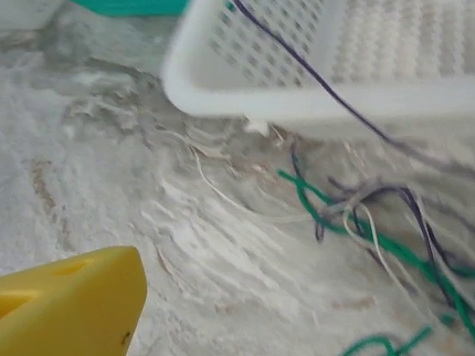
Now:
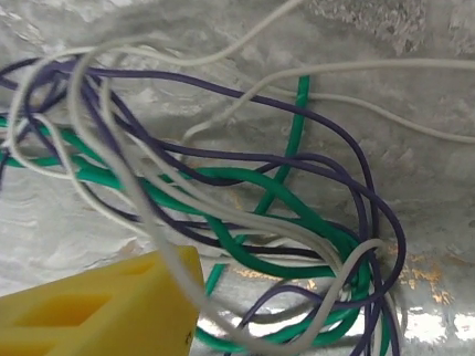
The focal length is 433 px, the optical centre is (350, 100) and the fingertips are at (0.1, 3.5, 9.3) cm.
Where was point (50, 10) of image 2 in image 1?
[376, 158]
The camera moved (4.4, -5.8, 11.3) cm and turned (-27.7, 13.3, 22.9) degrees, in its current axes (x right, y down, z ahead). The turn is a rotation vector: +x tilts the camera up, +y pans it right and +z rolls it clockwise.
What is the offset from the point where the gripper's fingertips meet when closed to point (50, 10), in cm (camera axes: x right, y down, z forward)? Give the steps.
Same point in image 1: (376, 158)
Lens distortion: small
Corrected for the turn = (376, 158) rotated by (27.7, -13.3, -22.9) degrees = (252, -48)
Disparity in x = 252 − 50 = 202 px
Pixels from centre = 252 − 350 = -98 px
Depth = (focal length × move right − pixels from centre × move ahead) ÷ disparity = (433 × 4.4 − (-98) × 11.3) ÷ 202 = (1905.2 − (-1107.4)) ÷ 202 = 3012.6 ÷ 202 = 14.9 cm
Right of the camera = (x − centre x) × depth ÷ focal length = (50 − 350) × 14.9 ÷ 433 = -10.3 cm
Down from the camera = (y − centre y) × depth ÷ focal length = (10 − 100) × 14.9 ÷ 433 = -3.1 cm
Offset = (right, down, depth) − fingertips = (-10.3, -3.1, 14.9) − (0.1, 3.5, 9.3) = (-10.4, -6.6, 5.6) cm
Between the fingers? no
